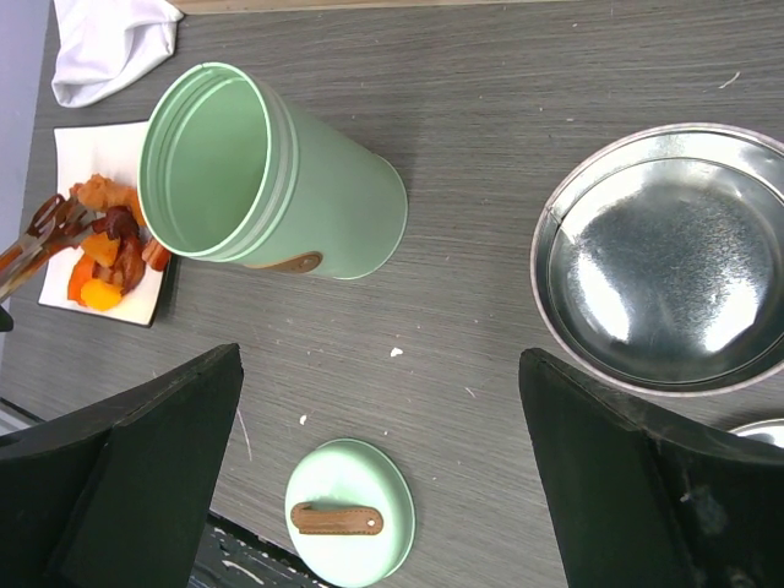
If the lid at x=349, y=501 were shoved sideways into the food at x=115, y=260, which side of the lid at x=349, y=501 would take the hit, right or left, as the camera sees it?
left
Splitting the image down the middle, would the left piece hold more or less of the food at x=115, y=260 than the right piece?
more
Viewing this photo on a small screen that starts at the top and scrolls down, which of the lid at x=349, y=501 or the food at x=115, y=260 comes into view last?
the lid
